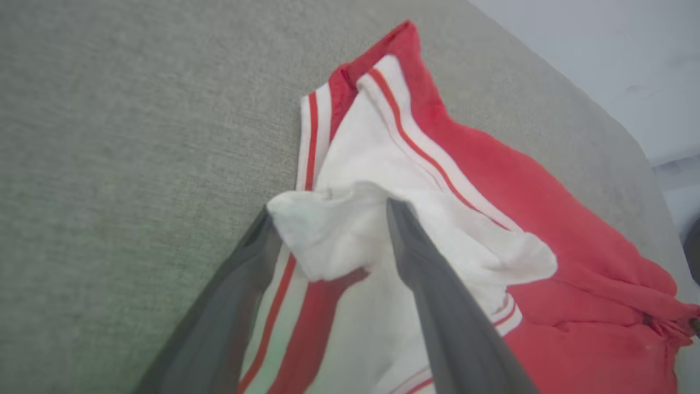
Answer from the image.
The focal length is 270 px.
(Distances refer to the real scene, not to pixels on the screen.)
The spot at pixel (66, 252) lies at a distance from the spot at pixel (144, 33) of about 10.1 cm.
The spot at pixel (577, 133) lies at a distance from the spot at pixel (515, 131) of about 13.4 cm.
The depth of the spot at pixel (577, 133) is 30.6 cm.
